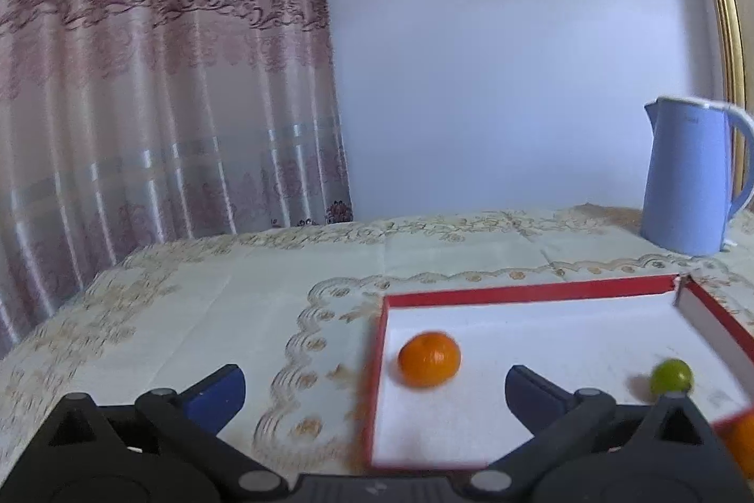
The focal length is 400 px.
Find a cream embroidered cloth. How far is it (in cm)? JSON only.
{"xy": [285, 305], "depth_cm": 41.9}
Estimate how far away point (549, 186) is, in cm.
107.8
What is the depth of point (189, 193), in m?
0.90
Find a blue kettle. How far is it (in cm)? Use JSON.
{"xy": [688, 204], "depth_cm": 42.9}
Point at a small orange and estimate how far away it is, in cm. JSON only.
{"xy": [429, 358], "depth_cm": 26.6}
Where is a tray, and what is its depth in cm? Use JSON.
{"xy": [594, 334], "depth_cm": 30.8}
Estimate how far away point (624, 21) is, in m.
0.76
